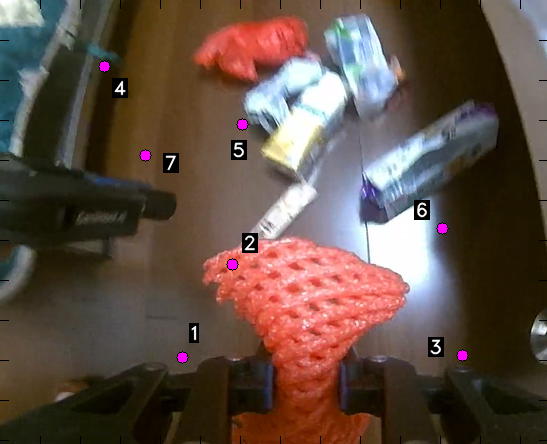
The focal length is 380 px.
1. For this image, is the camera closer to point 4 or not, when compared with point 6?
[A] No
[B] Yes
A
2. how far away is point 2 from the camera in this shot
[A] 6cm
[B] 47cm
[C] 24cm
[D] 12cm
D
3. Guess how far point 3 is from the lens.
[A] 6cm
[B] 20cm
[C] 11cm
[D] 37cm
D
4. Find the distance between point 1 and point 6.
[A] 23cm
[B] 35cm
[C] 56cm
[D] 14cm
B
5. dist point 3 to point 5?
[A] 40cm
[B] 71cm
A
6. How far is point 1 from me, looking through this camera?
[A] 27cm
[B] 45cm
B
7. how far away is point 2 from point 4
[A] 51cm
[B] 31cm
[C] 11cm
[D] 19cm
A
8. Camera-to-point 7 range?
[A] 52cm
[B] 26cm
A
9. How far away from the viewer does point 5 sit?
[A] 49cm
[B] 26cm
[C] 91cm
A
